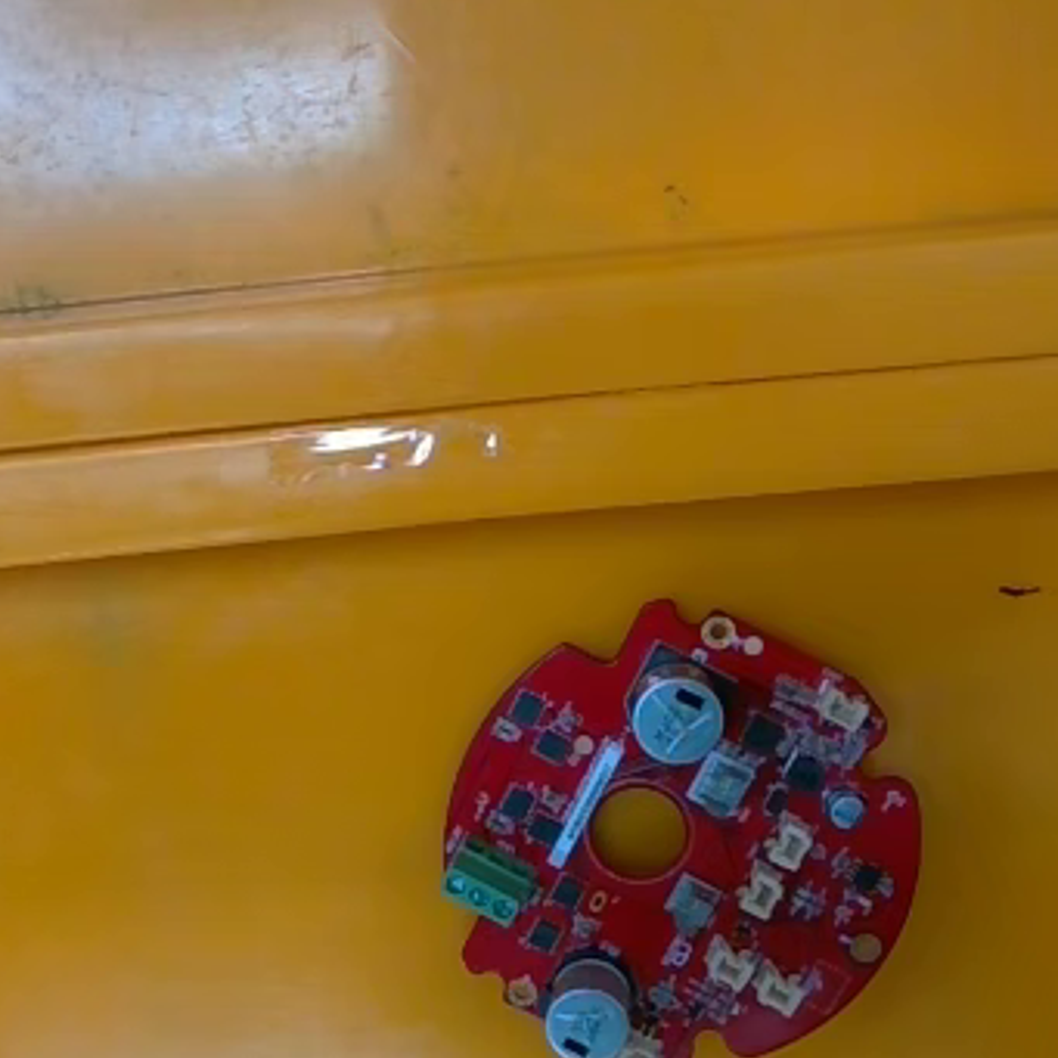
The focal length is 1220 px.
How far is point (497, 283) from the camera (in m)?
0.213
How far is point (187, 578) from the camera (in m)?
0.232
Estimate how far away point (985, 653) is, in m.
0.237
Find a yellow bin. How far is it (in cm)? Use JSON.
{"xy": [864, 190], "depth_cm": 21.4}
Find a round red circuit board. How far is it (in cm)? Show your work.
Location: (786, 879)
Endpoints: (471, 742), (882, 961)
Apparent size = √((882 − 471)² + (961 − 742)²) = 466 px
Actual size ≈ 9.1 cm
Distance = focal length × actual size ÷ apparent size = 1220 × 9.1 ÷ 466 = 23.8 cm
